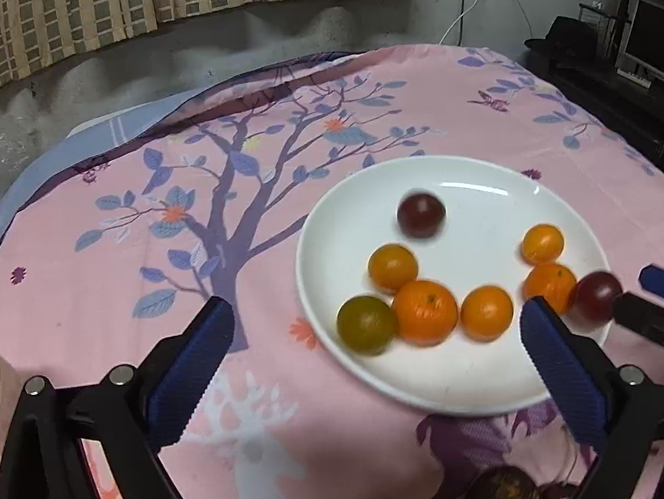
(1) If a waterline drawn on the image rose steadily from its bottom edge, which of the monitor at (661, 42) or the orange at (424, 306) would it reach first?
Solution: the orange
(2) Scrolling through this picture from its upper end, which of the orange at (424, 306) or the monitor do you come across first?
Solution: the monitor
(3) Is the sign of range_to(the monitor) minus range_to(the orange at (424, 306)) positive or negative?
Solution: positive
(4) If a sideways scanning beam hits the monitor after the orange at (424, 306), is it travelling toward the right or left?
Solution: right
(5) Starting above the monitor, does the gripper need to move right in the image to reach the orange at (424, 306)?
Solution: no
